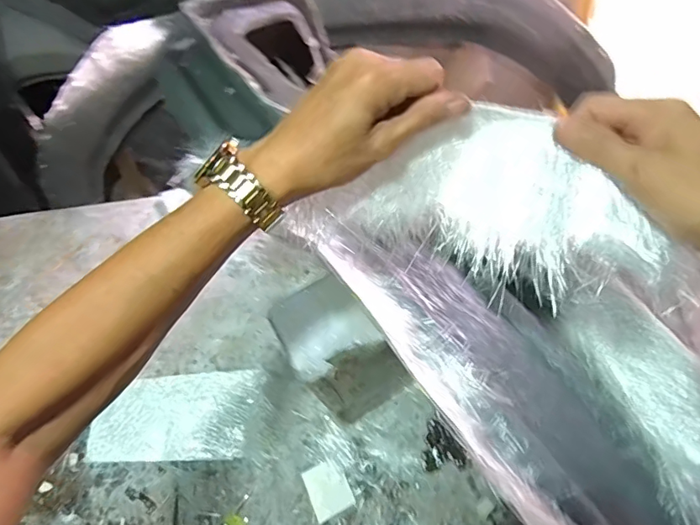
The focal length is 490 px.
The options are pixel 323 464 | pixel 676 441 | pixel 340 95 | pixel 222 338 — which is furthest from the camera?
pixel 222 338

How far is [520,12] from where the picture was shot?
1.413 metres

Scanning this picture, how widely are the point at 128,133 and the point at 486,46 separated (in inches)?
43.71

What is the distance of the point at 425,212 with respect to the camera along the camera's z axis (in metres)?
0.362

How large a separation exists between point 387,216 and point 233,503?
0.533m

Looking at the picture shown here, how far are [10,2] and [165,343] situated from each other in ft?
3.727

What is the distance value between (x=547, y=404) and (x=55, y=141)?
60.05 inches

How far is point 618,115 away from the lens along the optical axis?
29.0 centimetres

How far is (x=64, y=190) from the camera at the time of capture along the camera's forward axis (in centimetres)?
151.1

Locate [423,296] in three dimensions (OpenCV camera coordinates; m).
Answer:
(0.072, 0.033, 0.476)

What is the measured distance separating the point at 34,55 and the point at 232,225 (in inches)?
58.57

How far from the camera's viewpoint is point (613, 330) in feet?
1.527

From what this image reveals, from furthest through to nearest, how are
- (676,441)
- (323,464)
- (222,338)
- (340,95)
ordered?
1. (222,338)
2. (323,464)
3. (676,441)
4. (340,95)

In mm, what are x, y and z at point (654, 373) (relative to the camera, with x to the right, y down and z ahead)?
(282, 103, 448)

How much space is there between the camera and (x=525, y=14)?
1.414m

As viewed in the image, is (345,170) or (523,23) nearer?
(345,170)

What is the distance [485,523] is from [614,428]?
29.8 centimetres

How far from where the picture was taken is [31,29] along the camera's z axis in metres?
1.365

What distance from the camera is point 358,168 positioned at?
305mm

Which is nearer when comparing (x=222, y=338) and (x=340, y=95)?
(x=340, y=95)

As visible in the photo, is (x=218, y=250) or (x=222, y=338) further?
(x=222, y=338)

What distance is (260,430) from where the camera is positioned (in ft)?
2.347

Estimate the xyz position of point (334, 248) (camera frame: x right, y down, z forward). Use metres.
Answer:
(-0.015, -0.014, 0.473)
